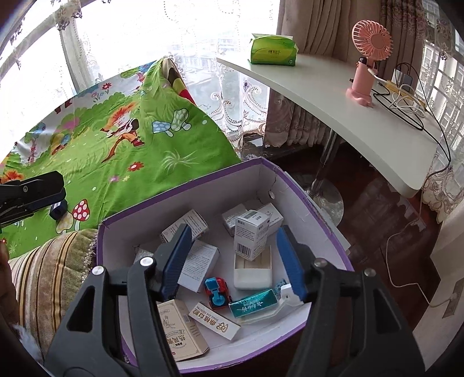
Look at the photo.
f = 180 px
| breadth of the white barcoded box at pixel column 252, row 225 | 5.3 centimeters |
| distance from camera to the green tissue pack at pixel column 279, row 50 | 38.5 centimeters |
